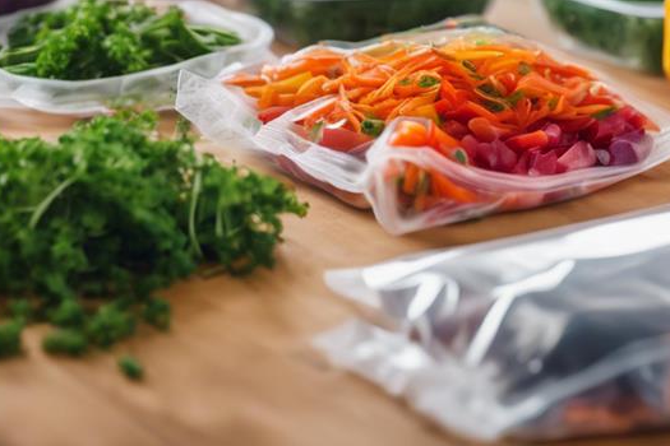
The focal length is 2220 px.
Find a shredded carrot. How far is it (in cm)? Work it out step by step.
Position in the image: (438, 100)
Opposite edges: (230, 84), (657, 130)
Size in the image = √((657 − 230)² + (130 − 84)²) = 429 px
Real size ≈ 23.3 cm
Depth = focal length × real size ÷ size in the image = 2220 × 23.3 ÷ 429 = 120.6 cm
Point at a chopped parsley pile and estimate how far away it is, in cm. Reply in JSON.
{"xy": [42, 237], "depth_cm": 105.0}
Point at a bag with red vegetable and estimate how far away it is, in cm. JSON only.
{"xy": [438, 122], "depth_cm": 117.7}
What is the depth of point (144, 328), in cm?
104.5
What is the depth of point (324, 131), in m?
1.183
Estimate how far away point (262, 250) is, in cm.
109.9
